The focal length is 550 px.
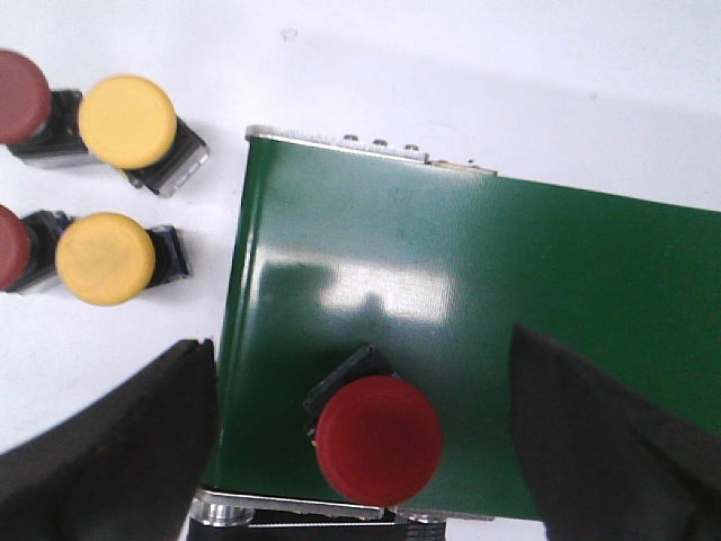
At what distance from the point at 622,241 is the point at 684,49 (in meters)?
0.165

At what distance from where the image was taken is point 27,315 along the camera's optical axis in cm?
29.3

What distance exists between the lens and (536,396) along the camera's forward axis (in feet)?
0.349

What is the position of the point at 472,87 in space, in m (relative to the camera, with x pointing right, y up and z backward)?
(0.065, 0.093, -0.325)

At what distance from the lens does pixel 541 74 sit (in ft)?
1.080

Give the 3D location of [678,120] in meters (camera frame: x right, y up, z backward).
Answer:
(0.192, 0.076, -0.337)

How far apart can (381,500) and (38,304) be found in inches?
8.80

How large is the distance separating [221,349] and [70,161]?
0.136m

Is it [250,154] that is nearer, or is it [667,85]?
[250,154]

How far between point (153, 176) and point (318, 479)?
159mm

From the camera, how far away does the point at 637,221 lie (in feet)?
0.838

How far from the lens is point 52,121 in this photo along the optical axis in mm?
251

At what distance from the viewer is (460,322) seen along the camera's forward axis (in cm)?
24.6

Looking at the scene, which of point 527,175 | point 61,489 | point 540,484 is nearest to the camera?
point 61,489

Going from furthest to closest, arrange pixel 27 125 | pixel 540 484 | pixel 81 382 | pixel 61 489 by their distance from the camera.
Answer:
pixel 81 382
pixel 27 125
pixel 540 484
pixel 61 489

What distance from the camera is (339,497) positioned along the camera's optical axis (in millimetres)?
237

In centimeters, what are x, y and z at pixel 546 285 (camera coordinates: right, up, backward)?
(8.4, -1.8, -25.1)

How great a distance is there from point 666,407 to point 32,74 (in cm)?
30.9

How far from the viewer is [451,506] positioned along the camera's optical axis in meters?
0.242

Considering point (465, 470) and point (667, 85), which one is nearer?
point (465, 470)

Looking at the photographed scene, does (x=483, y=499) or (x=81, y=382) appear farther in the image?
(x=81, y=382)

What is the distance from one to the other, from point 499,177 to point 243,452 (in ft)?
0.535

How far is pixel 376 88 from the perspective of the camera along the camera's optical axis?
1.045ft
